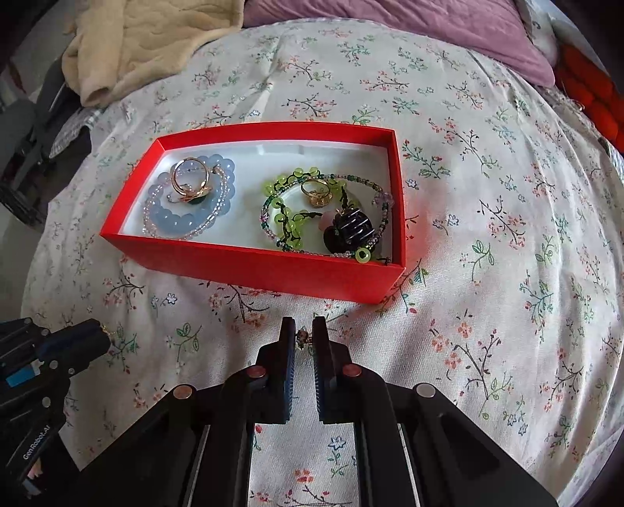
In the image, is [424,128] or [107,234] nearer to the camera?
[107,234]

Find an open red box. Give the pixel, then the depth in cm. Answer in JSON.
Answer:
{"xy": [249, 268], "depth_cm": 11.7}

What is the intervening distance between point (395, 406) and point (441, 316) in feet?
0.27

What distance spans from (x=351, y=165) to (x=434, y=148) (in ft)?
0.36

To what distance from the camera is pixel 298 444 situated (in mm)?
111

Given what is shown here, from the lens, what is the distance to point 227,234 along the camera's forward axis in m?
0.13

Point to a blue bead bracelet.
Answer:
[171, 222]

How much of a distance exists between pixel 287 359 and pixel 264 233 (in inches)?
2.65

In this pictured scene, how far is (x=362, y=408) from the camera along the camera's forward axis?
6.1 centimetres

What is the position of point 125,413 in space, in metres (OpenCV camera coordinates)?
(-0.138, 0.115, 0.116)

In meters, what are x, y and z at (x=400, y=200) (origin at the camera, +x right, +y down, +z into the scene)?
(0.043, -0.028, 0.100)

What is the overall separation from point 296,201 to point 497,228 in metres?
0.16

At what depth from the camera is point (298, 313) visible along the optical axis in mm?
142

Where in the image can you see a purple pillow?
(390, 23)

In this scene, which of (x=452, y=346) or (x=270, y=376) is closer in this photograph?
(x=270, y=376)

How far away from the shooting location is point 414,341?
12.5cm

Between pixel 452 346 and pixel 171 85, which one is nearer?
pixel 452 346

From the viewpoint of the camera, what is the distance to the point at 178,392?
0.06 metres

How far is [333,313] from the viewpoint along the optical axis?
14.1 cm

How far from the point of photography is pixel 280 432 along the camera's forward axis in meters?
0.12

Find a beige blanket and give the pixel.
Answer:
(148,42)
